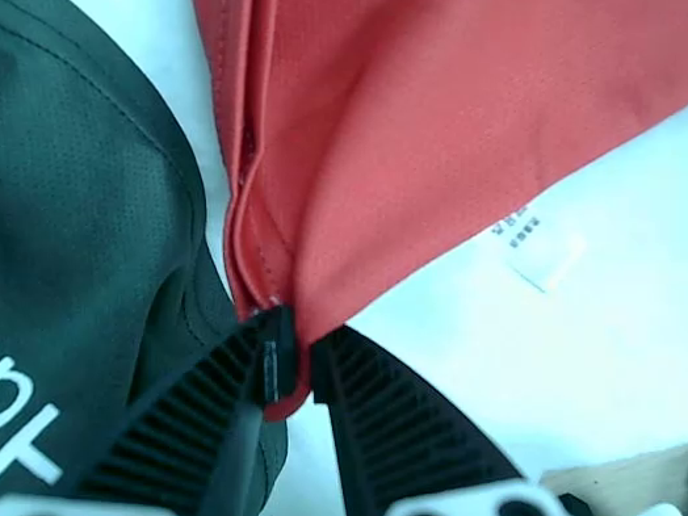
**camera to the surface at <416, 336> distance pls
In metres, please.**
0.174 metres, roughly.

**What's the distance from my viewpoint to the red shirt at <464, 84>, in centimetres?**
The red shirt at <464, 84> sits about 13.7 centimetres away.

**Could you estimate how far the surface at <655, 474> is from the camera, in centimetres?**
The surface at <655, 474> sits about 18.8 centimetres away.

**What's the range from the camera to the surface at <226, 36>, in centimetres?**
Somewhere near 13.5 centimetres.

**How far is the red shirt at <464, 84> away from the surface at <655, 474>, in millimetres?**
Around 134 millimetres, point to point.

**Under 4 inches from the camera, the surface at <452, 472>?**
yep

